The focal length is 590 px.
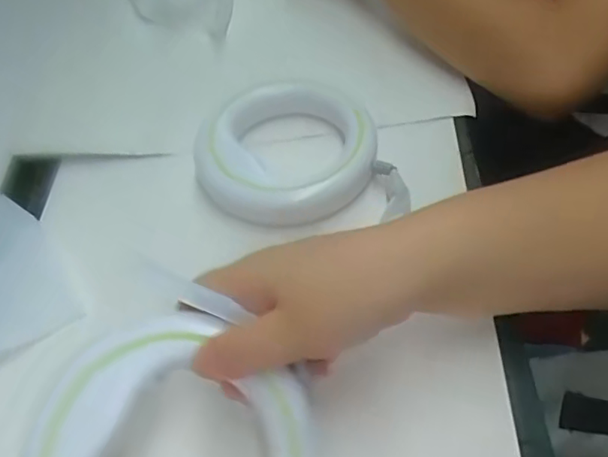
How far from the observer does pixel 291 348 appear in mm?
270

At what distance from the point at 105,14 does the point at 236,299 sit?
422 mm

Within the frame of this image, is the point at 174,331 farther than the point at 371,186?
No

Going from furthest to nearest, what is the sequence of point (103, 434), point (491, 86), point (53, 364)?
1. point (491, 86)
2. point (53, 364)
3. point (103, 434)

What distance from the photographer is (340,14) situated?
53.9 cm

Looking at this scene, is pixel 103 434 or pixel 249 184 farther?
pixel 249 184

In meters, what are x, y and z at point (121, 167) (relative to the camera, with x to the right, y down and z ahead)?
(-0.138, -0.046, 0.446)

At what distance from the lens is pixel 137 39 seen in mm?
564

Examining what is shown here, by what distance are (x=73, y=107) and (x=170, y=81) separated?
0.342ft

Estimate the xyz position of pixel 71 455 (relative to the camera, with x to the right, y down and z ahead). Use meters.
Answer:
(-0.101, 0.098, 0.256)

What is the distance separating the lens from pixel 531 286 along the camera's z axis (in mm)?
309

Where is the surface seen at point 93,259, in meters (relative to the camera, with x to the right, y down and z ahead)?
(-0.142, 0.021, 0.396)

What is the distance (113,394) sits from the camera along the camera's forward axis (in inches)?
10.52

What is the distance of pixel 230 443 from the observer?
1.093 ft

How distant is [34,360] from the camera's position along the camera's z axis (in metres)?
0.35

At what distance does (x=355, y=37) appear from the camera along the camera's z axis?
515 mm

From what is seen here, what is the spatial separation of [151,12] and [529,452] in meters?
0.49

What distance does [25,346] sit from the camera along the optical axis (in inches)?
14.11

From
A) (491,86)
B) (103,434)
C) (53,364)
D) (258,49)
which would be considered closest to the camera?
(103,434)

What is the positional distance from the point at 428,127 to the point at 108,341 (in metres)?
0.30

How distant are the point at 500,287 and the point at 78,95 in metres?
0.46

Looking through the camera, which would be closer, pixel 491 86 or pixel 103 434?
pixel 103 434

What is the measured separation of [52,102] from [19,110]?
0.03 m
